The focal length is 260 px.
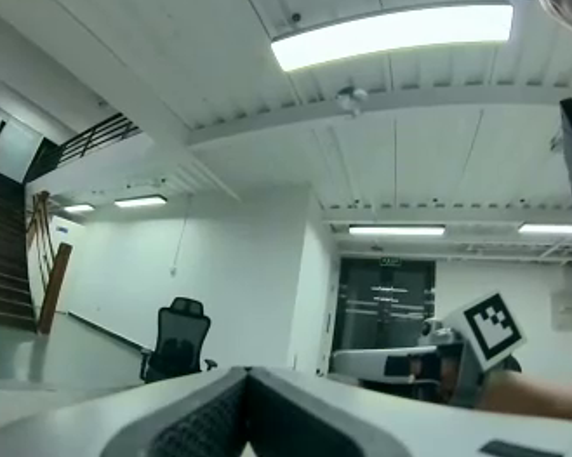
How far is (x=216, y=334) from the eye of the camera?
119.18 inches

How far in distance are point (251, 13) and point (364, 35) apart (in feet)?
2.54

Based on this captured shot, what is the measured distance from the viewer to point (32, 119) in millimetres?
5370

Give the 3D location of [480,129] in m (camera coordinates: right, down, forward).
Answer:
(1.731, -0.873, 2.045)

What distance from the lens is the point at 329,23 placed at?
3.602 feet

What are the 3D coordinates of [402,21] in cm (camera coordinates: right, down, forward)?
(55.9, -94.5, 101.6)

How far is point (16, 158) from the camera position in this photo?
203.88 inches

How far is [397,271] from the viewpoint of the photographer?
5.14 meters

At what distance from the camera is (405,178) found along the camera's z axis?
9.774 feet

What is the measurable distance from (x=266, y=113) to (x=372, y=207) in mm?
2048

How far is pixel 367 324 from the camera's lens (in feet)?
16.24

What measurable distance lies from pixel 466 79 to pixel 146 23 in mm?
2293

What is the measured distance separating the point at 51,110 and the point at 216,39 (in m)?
6.80

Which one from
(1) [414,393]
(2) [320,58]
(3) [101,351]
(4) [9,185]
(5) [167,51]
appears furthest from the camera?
(4) [9,185]

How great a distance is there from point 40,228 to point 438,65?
597.2cm

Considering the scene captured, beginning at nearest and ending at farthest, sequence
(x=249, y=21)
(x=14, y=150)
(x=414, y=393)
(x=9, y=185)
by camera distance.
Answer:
(x=414, y=393), (x=249, y=21), (x=9, y=185), (x=14, y=150)

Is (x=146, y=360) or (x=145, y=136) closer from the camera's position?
(x=146, y=360)

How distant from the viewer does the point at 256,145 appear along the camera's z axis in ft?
8.99

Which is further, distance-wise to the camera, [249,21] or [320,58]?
[249,21]

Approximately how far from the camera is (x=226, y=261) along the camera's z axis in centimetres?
336.2

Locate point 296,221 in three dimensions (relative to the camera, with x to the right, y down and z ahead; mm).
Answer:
(129, -86, 3236)

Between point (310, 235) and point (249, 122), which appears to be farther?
point (310, 235)

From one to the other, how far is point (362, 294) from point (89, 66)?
542.7 centimetres
